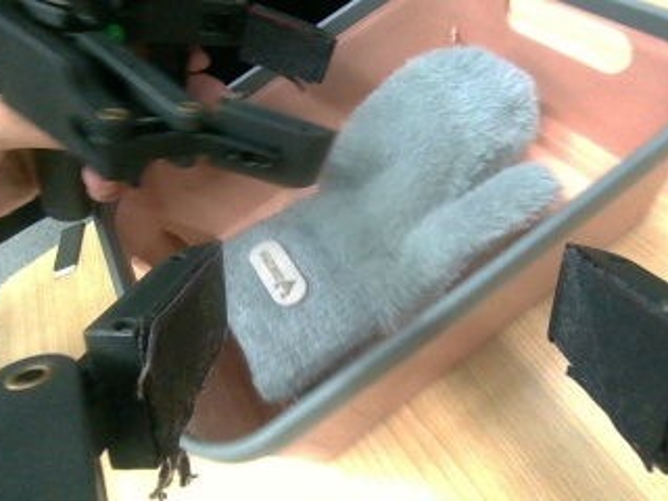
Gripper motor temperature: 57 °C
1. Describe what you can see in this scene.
A fuzzy mitten with a small label on its cuff lies in a tray on a wooden surface. Black gripper parts with worn, frayed pads reach in from the edges, and part of a hand shows at the upper left.
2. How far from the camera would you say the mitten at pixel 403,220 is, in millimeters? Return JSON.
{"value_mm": 215}
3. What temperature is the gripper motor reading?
The gripper motor is reading 57 °C.
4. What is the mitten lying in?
The mitten is lying in a shallow tray.
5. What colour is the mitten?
The mitten is grey.
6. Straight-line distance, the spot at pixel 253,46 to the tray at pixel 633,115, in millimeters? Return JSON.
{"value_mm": 193}
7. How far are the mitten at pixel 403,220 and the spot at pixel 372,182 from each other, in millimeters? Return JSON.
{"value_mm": 26}
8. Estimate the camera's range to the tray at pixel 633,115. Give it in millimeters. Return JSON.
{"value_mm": 228}
